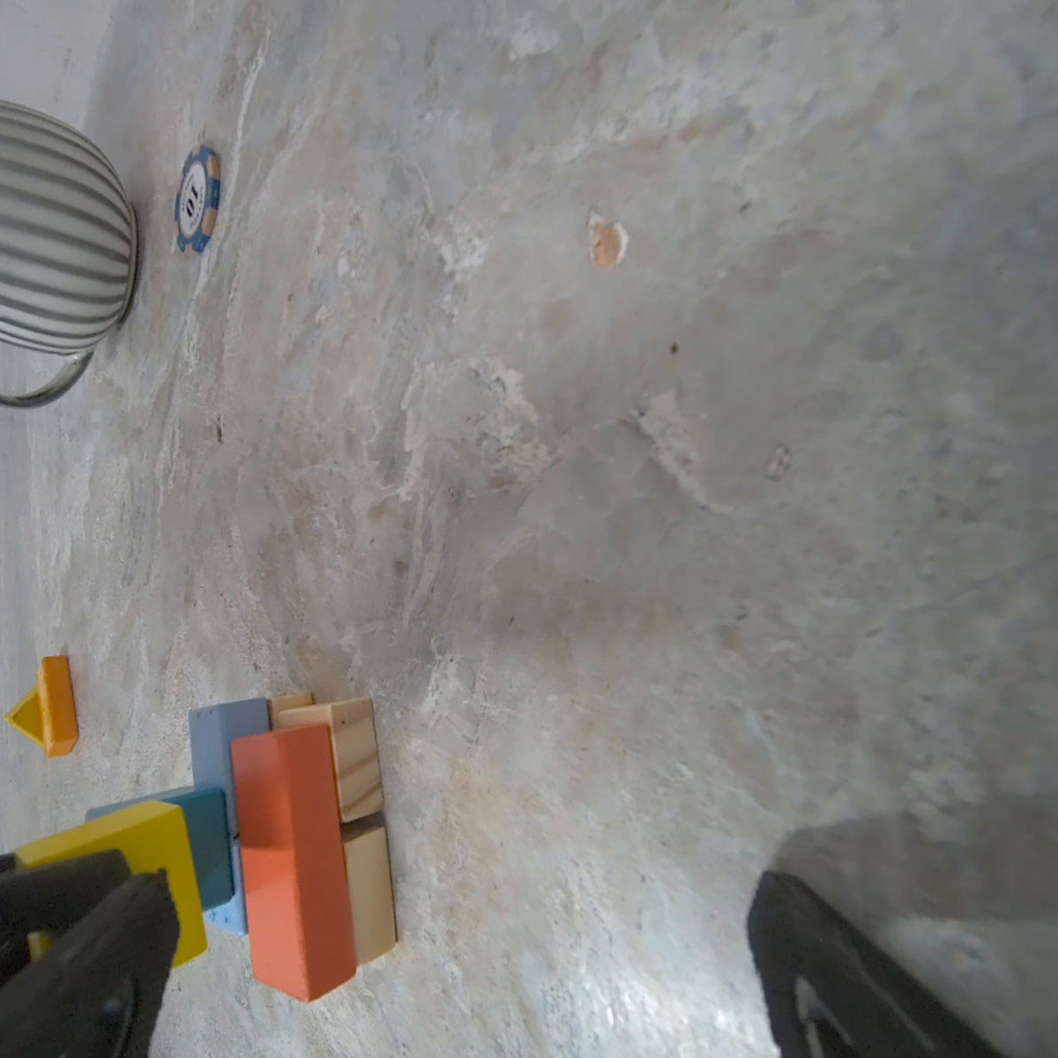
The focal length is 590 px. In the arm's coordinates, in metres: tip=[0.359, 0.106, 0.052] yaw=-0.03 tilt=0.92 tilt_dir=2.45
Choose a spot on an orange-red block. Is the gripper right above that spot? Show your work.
Orange-red block: pixel (292, 852)
Spot straight below the gripper: (588, 840)
Gap right in the image ≈ -0.066 m
Gap up in the image ≈ -0.012 m
Image right, in the arm's axes = (cos(yaw), sin(yaw)) = (cos(-0.03), sin(-0.03)) = (1.000, -0.030)
Image up, in the arm's axes = (-sin(yaw), cos(yaw)) = (0.030, 1.000)
Move = gap right × image right + gap up × image up = -0.066 × (1.000, -0.030) + (-0.012) × (0.030, 1.000) = (-0.066, -0.010) m
New position = tip + move = (0.359, 0.106) + (-0.066, -0.010) = (0.293, 0.096) m
Distance to move = √((-0.066)² + (-0.010)²) = 0.067 m
Lined up (within 0.02 m)? 0.067 ≥ 0.02, so no
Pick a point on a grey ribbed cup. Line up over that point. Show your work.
Grey ribbed cup: pixel (27, 227)
Spot straight below the gripper: (588, 840)
Gap right in the image ≈ -0.247 m
Gap up in the image ≈ 0.201 m
Image right, in the arm's axes = (cos(yaw), sin(yaw)) = (cos(-0.03), sin(-0.03)) = (1.000, -0.030)
Image up, in the arm's axes = (-sin(yaw), cos(yaw)) = (0.030, 1.000)
Move = gap right × image right + gap up × image up = -0.247 × (1.000, -0.030) + 0.201 × (0.030, 1.000) = (-0.241, 0.208) m
New position = tip + move = (0.359, 0.106) + (-0.241, 0.208) = (0.118, 0.314) m
Distance to move = √((-0.241)² + 0.208²) = 0.318 m
Lined up already (within 0.02 m)? 0.318 ≥ 0.02, so no
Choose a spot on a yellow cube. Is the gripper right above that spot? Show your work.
Yellow cube: pixel (137, 846)
Spot straight below the gripper: (588, 840)
Gap right in the image ≈ -0.094 m
Gap up in the image ≈ -0.011 m
Image right, in the arm's axes = (cos(yaw), sin(yaw)) = (cos(-0.03), sin(-0.03)) = (1.000, -0.030)
Image up, in the arm's axes = (-sin(yaw), cos(yaw)) = (0.030, 1.000)
Move = gap right × image right + gap up × image up = -0.094 × (1.000, -0.030) + (-0.011) × (0.030, 1.000) = (-0.094, -0.008) m
New position = tip + move = (0.359, 0.106) + (-0.094, -0.008) = (0.265, 0.098) m
Distance to move = √((-0.094)² + (-0.008)²) = 0.094 m
Lined up (within 0.02 m)? 0.094 ≥ 0.02, so no
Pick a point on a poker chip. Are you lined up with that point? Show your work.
Poker chip: pixel (197, 200)
Spot straight below the gripper: (588, 840)
Gap right in the image ≈ -0.180 m
Gap up in the image ≈ 0.204 m
Image right, in the arm's axes = (cos(yaw), sin(yaw)) = (cos(-0.03), sin(-0.03)) = (1.000, -0.030)
Image up, in the arm's axes = (-sin(yaw), cos(yaw)) = (0.030, 1.000)
Move = gap right × image right + gap up × image up = -0.180 × (1.000, -0.030) + 0.204 × (0.030, 1.000) = (-0.174, 0.209) m
New position = tip + move = (0.359, 0.106) + (-0.174, 0.209) = (0.185, 0.315) m
Distance to move = √((-0.174)² + 0.209²) = 0.272 m
Lined up (within 0.02 m)? 0.272 ≥ 0.02, so no
